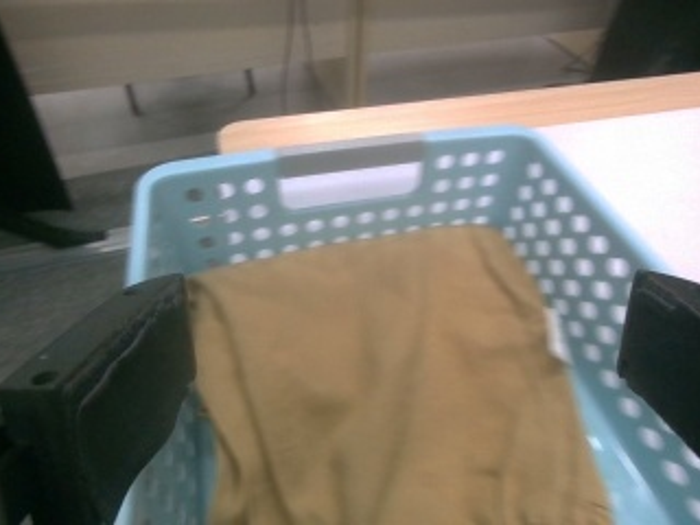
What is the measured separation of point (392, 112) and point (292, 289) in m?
0.288

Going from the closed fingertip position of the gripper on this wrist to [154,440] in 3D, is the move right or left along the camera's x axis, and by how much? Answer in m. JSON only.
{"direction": "left", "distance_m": 0.044}

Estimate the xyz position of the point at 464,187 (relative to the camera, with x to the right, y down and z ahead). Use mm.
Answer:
(68, -44, 278)

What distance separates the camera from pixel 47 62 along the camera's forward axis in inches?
46.47

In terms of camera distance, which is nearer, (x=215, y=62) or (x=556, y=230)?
(x=556, y=230)

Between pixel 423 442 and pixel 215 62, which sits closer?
pixel 423 442

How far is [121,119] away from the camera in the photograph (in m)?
1.544

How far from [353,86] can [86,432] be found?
5.214 feet

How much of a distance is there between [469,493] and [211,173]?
0.184 metres

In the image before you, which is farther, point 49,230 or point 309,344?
point 49,230

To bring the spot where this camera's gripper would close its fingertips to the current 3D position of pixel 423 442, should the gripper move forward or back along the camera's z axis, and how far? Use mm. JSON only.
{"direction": "forward", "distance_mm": 86}

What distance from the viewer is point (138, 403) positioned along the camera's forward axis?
73 millimetres

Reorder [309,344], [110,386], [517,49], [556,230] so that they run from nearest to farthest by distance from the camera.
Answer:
[110,386], [309,344], [556,230], [517,49]

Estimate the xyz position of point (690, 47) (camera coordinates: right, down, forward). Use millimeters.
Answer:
(934, -592, 1273)

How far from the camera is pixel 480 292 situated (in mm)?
255

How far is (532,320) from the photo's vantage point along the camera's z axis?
0.239 m

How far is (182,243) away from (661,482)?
251mm

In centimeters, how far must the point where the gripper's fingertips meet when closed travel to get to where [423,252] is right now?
16.2

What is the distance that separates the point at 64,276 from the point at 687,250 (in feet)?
3.825

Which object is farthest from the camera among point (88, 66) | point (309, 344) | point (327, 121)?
point (88, 66)

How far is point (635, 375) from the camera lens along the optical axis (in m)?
0.087

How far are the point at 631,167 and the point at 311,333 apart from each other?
1.034 feet

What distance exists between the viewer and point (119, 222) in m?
1.223

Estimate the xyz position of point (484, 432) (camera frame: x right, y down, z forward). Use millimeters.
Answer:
(58, 73, 203)

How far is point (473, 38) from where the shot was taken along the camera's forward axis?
1525 mm

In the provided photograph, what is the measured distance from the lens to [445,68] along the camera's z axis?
6.059ft

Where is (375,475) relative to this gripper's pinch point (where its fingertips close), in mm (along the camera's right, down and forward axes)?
(-2, 76, 73)
